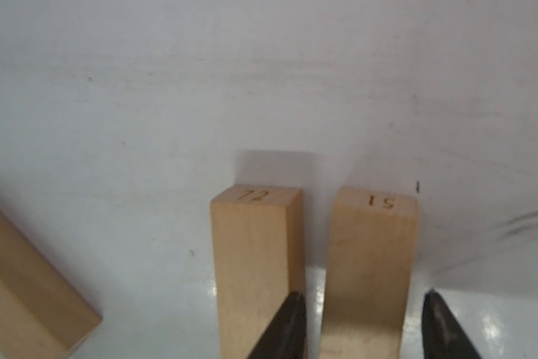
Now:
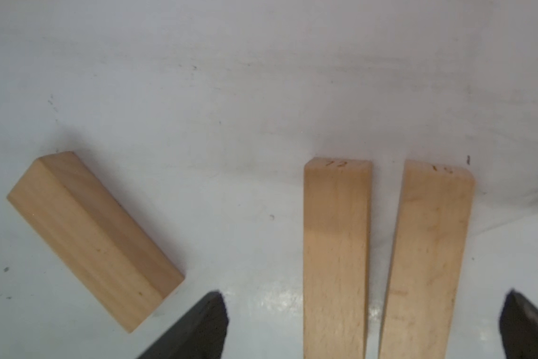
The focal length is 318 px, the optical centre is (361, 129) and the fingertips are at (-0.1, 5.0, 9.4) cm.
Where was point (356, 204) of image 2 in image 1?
[274, 247]
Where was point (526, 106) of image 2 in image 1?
[489, 119]
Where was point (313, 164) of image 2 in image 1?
[224, 197]
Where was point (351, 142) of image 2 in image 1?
[278, 165]
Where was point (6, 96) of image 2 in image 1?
out of view
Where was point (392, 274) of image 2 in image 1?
[323, 328]
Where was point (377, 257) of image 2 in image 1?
[314, 301]
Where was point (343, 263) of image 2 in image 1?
[263, 316]
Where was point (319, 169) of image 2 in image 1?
[228, 204]
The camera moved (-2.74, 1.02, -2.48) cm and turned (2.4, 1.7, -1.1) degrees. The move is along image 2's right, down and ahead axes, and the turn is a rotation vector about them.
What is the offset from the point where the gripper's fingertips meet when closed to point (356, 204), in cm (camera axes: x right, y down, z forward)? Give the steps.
In image 1: (274, 247)
Lens distortion: small
With the camera's turn undone = (274, 247) rotated by (-2.4, -1.7, 1.1) degrees = (260, 262)
Parallax in x = 260 - 356 = -96 px
Pixels from centre = 260 - 361 = -101 px
Depth = (focal length * move right - pixels from centre * move ahead) / parallax = (318 * (-2.74) - (-101) * (-2.48)) / (-96) = (-871.32 - 250.48) / (-96) = -1121.8 / (-96) = 11.7 cm
Right of the camera: about -0.2 cm
Down from the camera: about 2.6 cm
Offset = (right, down, depth) - fingertips = (-0.2, 2.6, 11.7) - (-0.1, 5.0, 9.4) = (-0.1, -2.4, 2.3) cm
Between the fingers? no
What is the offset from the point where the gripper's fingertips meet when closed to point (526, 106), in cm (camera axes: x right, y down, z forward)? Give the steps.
In image 1: (489, 119)
Lens distortion: small
With the camera's turn undone = (489, 119) rotated by (-2.4, -1.7, 1.1) degrees = (478, 135)
Parallax in x = 478 - 526 = -48 px
Pixels from centre = 478 - 361 = 117 px
Depth = (focal length * move right - pixels from centre * move ahead) / parallax = (318 * (-2.74) - 117 * (-2.48)) / (-48) = (-871.32 - (-290.16)) / (-48) = -581.16 / (-48) = 12.1 cm
Right of the camera = (x - centre x) * depth / focal length = (526 - 361) * 12.1 / 318 = 6.3 cm
Down from the camera = (y - centre y) * depth / focal length = (106 - 129) * 12.1 / 318 = -0.9 cm
Offset = (right, down, depth) - fingertips = (6.3, -0.9, 12.1) - (-0.1, 5.0, 9.4) = (6.4, -5.9, 2.7) cm
Between the fingers? no
